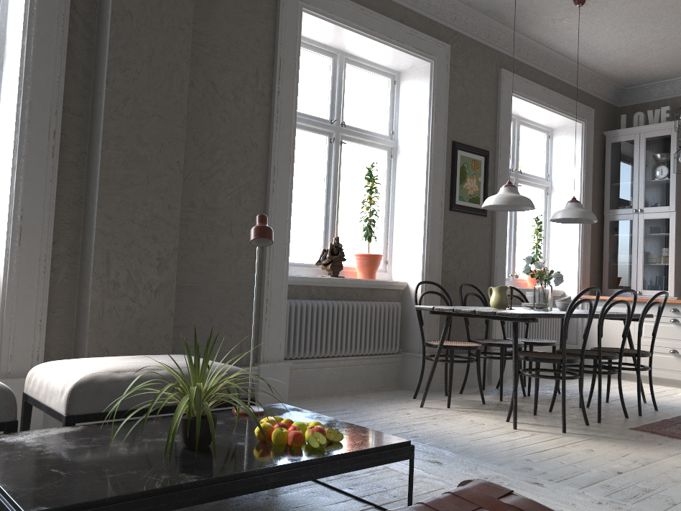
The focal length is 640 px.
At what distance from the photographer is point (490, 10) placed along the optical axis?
548cm

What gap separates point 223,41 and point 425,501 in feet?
11.2

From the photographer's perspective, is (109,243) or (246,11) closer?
(109,243)

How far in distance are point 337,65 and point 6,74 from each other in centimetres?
250

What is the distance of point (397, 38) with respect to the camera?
507 cm

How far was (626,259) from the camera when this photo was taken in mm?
6927

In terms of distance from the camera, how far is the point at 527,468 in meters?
3.07

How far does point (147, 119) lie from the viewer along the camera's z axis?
3578 mm

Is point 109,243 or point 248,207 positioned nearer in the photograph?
point 109,243

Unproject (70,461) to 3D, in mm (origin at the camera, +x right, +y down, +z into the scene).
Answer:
(-804, 611, 1944)

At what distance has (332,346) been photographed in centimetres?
482

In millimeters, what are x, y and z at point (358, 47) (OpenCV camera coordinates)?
(142, -1676, 5105)

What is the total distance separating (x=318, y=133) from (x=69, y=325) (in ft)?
8.04

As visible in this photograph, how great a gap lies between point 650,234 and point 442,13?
3.36m

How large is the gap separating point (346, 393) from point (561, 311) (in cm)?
176

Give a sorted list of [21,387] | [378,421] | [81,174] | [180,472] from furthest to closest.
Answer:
1. [378,421]
2. [81,174]
3. [21,387]
4. [180,472]

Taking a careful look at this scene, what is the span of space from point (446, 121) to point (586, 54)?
6.68 ft

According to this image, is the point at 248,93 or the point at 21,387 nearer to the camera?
the point at 21,387

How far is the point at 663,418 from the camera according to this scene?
4.45m

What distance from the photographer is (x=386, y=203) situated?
18.3ft

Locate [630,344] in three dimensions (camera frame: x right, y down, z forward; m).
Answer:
(2.38, 0.73, 5.11)

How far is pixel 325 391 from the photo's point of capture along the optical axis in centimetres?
487

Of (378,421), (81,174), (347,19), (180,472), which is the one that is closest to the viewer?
(180,472)
